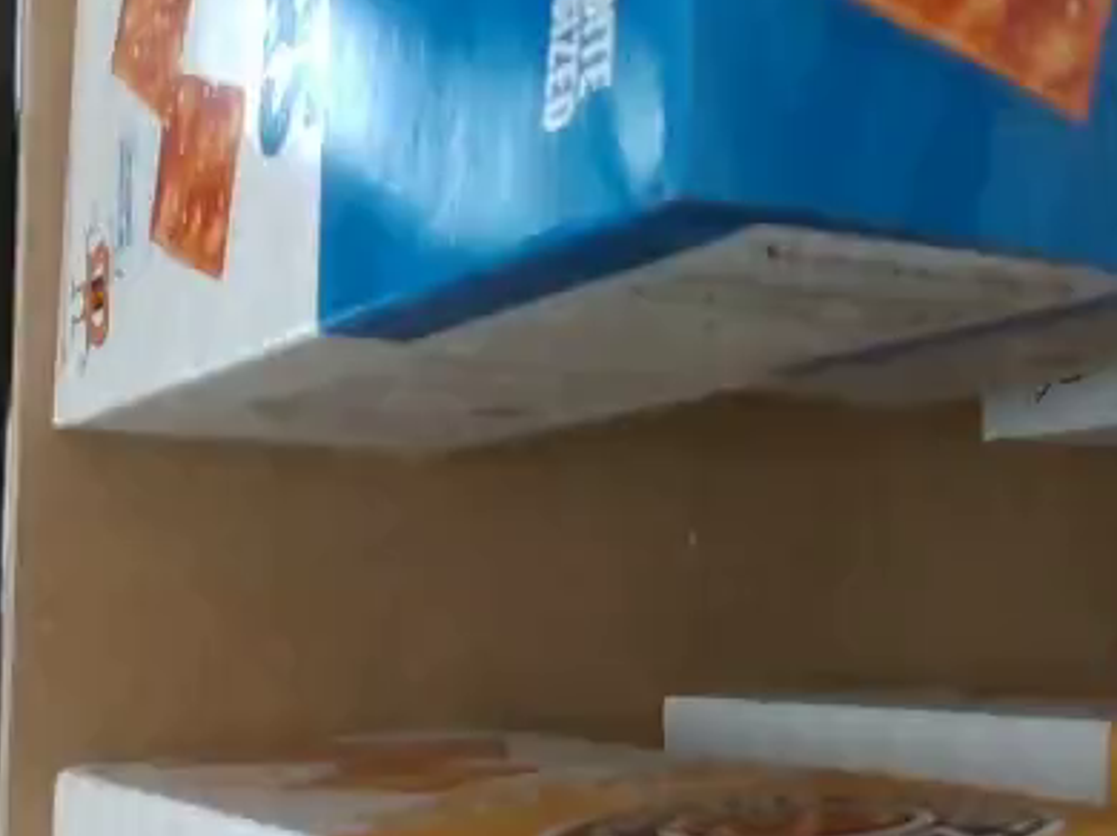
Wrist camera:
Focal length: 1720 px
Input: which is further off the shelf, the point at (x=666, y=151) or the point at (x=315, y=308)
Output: point at (x=666, y=151)
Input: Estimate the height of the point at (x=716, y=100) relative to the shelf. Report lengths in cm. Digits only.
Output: 21.4
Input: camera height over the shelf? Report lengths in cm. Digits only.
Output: 32.6
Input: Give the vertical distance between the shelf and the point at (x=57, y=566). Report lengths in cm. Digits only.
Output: 0.0
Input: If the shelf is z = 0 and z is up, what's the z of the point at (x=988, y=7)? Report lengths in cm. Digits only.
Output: 21.9
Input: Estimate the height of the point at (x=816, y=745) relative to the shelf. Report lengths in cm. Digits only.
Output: 5.8
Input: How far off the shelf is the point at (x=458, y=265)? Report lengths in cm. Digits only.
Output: 17.2
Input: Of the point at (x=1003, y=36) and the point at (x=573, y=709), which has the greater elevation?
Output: point at (x=1003, y=36)
